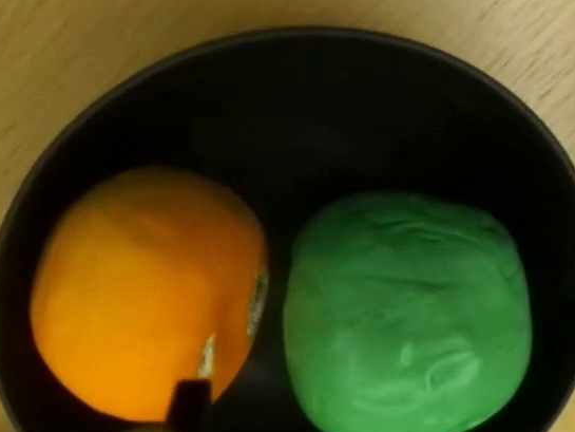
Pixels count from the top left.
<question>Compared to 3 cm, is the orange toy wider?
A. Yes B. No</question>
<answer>A</answer>
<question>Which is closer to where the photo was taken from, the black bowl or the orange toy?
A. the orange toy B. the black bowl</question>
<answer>A</answer>
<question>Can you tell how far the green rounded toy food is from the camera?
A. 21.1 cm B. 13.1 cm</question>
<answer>A</answer>
